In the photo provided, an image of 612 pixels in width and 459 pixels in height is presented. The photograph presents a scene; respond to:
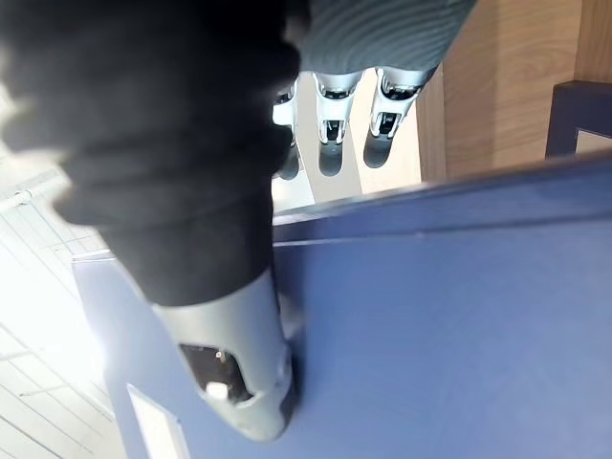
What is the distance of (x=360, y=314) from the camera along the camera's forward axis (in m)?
0.095

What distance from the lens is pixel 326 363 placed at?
106 mm

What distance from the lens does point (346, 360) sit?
101 millimetres

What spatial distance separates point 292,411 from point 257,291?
0.062 meters

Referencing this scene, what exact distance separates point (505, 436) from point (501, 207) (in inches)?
2.35

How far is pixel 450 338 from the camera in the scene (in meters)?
0.080

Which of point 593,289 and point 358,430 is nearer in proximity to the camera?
point 593,289

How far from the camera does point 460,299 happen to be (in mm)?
76

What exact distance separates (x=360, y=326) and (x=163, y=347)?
0.126 m

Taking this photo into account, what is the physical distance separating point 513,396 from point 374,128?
5.32 inches

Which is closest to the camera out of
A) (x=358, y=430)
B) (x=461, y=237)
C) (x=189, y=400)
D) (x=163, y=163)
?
(x=163, y=163)

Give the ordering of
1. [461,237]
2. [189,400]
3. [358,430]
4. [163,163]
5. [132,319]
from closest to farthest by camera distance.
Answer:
1. [163,163]
2. [461,237]
3. [358,430]
4. [189,400]
5. [132,319]

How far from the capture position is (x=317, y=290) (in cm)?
10.1

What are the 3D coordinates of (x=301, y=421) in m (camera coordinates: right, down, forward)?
(0.002, 0.071, 0.114)

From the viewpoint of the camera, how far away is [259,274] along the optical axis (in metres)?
0.083

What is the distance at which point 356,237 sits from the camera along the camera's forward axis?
0.089 metres

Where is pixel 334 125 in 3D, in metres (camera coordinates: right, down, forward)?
(0.021, -0.067, 0.168)

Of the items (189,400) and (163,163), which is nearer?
(163,163)

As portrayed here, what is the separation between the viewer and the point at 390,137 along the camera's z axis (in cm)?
16.5

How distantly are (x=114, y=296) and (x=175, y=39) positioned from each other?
7.34 inches

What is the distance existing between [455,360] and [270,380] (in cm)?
5.6

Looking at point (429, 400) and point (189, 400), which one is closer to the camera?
point (429, 400)

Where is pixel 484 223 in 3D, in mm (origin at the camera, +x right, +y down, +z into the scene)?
(46, -4, 71)
